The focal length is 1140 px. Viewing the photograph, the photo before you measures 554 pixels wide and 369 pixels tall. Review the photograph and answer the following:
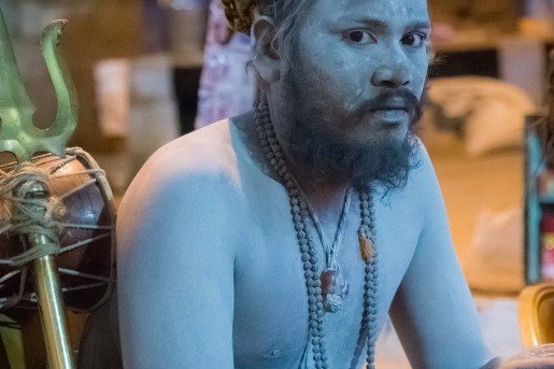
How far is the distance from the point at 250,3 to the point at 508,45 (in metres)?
9.07

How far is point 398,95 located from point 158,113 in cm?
850

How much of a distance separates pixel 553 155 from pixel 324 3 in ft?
3.97

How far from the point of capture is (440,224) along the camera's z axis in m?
2.23

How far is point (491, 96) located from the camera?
10.3 metres

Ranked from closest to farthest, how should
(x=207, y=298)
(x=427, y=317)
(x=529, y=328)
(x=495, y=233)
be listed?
(x=207, y=298), (x=427, y=317), (x=529, y=328), (x=495, y=233)

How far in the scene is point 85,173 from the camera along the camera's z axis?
208cm

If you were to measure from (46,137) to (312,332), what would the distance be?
59cm

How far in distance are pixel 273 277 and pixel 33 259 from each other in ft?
1.35

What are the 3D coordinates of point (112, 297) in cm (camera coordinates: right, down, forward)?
(-30, 21, 214)

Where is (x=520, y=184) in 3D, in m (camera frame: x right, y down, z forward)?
(1.92, 0.00, 8.90)

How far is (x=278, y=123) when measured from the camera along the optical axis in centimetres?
201

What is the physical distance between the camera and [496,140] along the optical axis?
996cm

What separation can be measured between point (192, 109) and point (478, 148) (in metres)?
2.78

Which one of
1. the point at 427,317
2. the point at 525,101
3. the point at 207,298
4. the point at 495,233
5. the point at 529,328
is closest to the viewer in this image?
the point at 207,298

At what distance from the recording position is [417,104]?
201 centimetres

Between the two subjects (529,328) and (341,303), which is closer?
(341,303)

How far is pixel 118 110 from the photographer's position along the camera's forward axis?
416 inches

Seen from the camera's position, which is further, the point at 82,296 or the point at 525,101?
the point at 525,101

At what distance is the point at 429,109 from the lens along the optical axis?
10.5 meters

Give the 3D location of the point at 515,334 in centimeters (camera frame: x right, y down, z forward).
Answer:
(98, 61, 461)

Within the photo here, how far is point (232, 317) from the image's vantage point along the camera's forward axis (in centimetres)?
192

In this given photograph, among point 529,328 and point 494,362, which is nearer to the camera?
point 494,362
